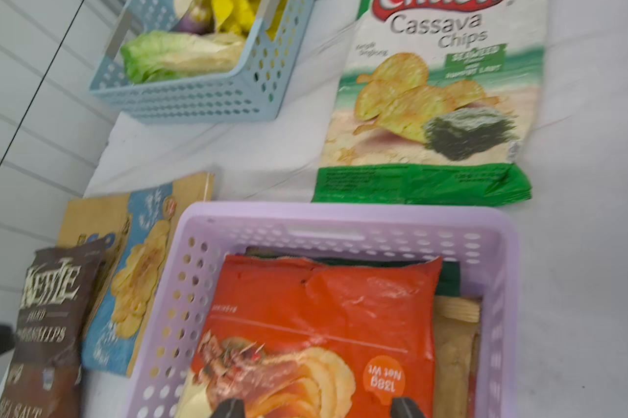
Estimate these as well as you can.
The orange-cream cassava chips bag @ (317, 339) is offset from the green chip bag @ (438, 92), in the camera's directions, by 11 centimeters to the left, 19 centimeters down and 7 centimeters back.
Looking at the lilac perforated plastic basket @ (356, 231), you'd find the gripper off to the left in this shot.
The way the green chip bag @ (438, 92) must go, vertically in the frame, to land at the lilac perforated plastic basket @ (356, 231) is down.
